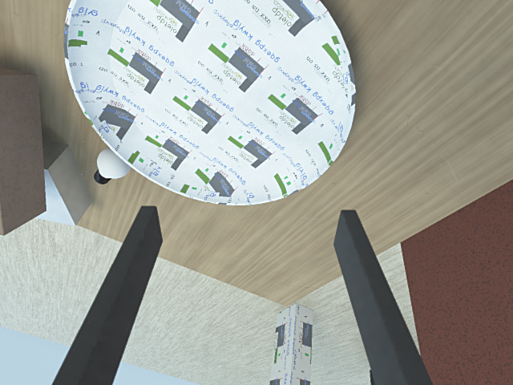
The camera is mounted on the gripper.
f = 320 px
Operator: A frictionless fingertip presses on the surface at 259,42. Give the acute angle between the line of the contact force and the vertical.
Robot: 0°.
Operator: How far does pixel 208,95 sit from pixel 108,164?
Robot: 10.7 cm.
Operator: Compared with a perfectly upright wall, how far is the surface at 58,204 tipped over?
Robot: 90°.
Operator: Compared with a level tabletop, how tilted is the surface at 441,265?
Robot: 90°.
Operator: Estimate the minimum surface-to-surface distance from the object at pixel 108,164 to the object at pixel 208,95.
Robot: 0.9 cm.
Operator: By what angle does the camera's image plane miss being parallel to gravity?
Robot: 42°.
